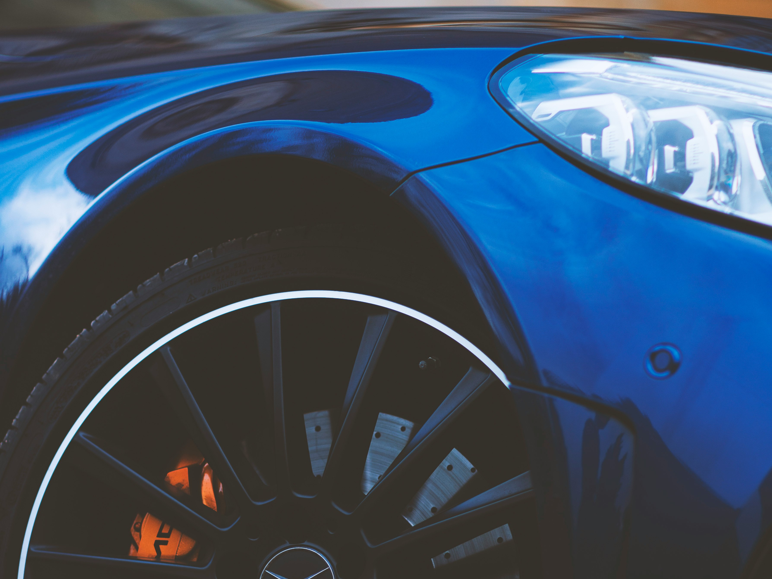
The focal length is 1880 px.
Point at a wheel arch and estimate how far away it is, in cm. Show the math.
Location: (210, 220)
Edges: (30, 287), (410, 205)
Size in the image = √((410 - 30)² + (287 - 205)²) = 389 px
Real size ≈ 35.5 cm
Depth = focal length × real size / size in the image = 1880 × 35.5 / 389 = 171.6 cm
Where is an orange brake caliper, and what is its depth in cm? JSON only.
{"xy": [167, 551], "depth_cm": 170.1}
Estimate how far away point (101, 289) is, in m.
1.756
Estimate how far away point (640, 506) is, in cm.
150.4
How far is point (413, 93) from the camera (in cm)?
162.1
